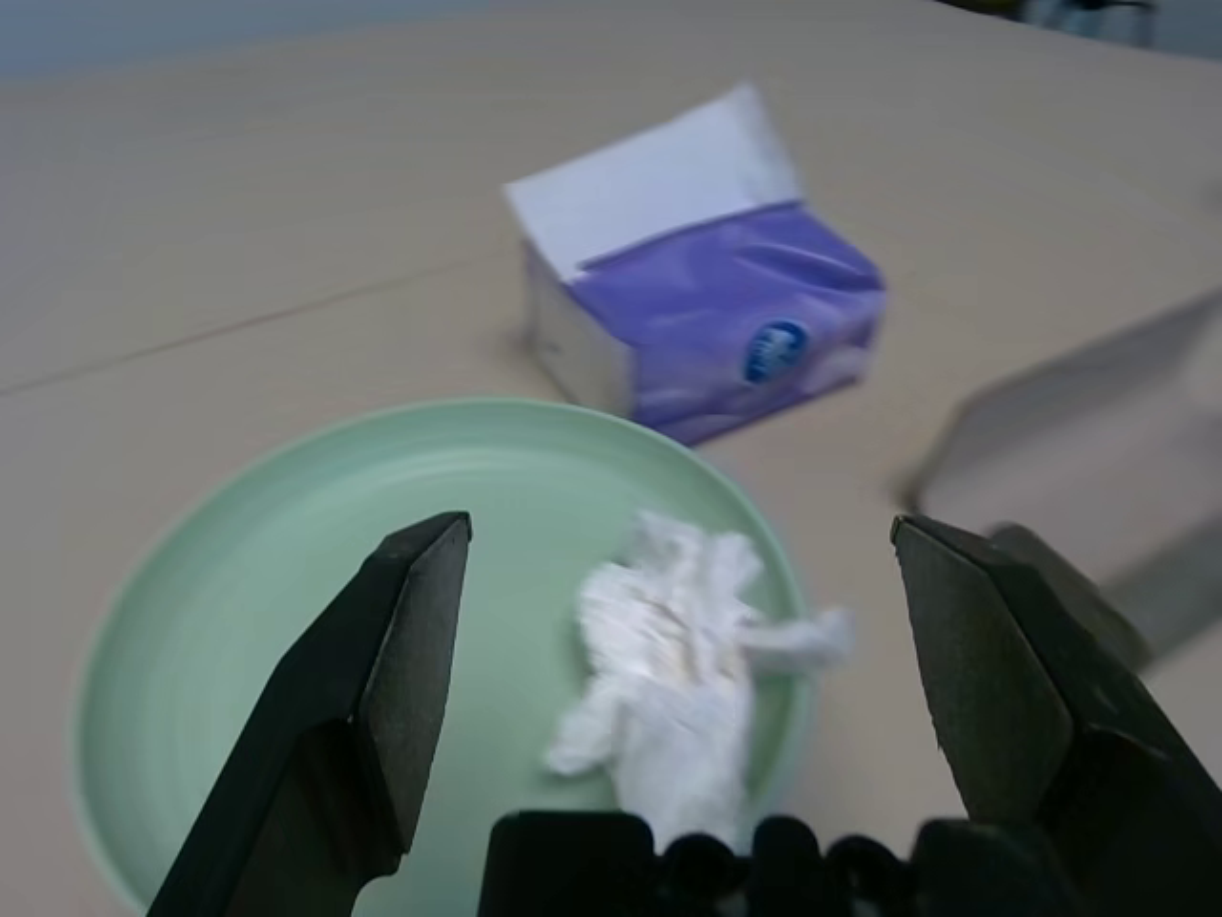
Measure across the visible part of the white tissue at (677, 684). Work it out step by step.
True span ~ 6.5 cm
Edge pixels: (615, 789), (754, 554)
Apparent span = sqrt((754 - 615)**2 + (789 - 554)**2) = 273 px
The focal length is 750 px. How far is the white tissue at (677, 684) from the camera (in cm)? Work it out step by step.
Distance from the camera = focal length * true span / apparent span = 750 * 6.5 / 273 = 17.9 cm
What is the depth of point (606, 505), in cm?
25.7
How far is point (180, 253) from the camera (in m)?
0.44
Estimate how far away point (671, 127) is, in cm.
29.4
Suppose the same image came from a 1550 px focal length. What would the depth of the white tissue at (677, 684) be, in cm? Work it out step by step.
Distance from the camera = focal length * true span / apparent span = 1550 * 6.5 / 273 = 36.9 cm
